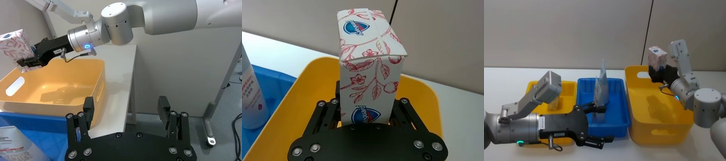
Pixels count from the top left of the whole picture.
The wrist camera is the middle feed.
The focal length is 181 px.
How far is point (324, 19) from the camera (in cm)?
37.0
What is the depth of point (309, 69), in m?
0.260
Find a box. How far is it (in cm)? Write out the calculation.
Location: (366, 67)
Opposite edges: (340, 67), (402, 64)
Size in the image = √((402 - 340)² + (67 - 64)²) = 62 px
Actual size ≈ 3.3 cm
Distance = focal length × actual size / size in the image = 181 × 3.3 / 62 = 9.6 cm
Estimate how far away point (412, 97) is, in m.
0.258
